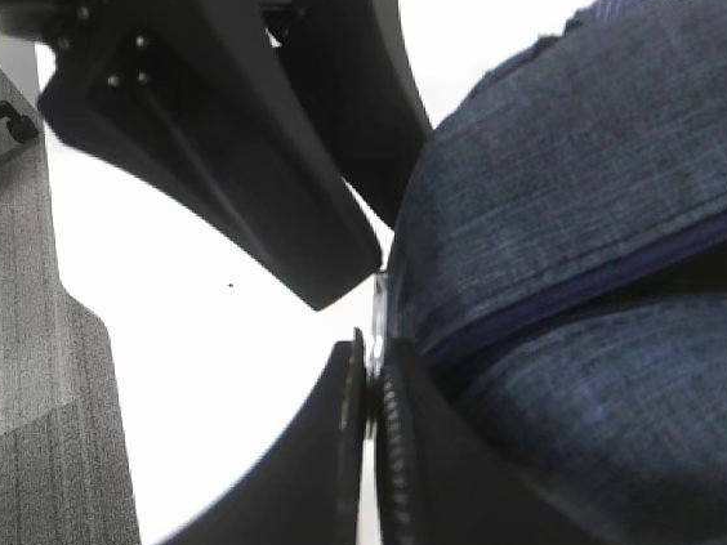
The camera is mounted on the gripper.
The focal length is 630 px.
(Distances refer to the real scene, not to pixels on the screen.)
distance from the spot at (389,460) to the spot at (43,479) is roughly 133.5 centimeters
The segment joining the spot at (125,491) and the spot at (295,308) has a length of 99.3 centimeters.
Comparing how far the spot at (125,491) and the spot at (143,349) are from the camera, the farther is the spot at (125,491).
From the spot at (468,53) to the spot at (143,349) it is 29.4 centimeters.
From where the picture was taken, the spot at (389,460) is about 9.3 centimeters away.
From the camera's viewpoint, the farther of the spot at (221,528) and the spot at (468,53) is the spot at (468,53).
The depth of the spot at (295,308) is 35.1 centimeters.
